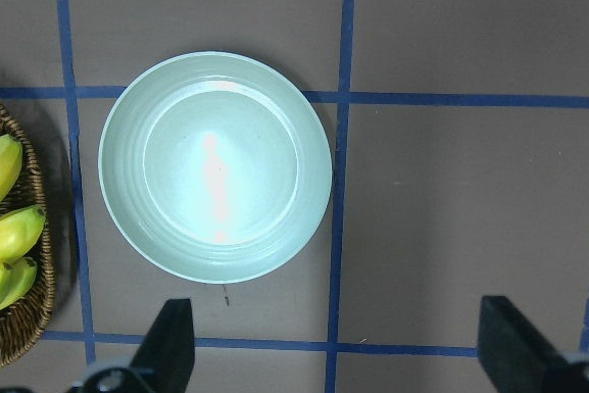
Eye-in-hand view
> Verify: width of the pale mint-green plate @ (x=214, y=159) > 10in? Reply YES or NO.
NO
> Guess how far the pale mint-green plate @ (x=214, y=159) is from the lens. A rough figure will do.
0.42m
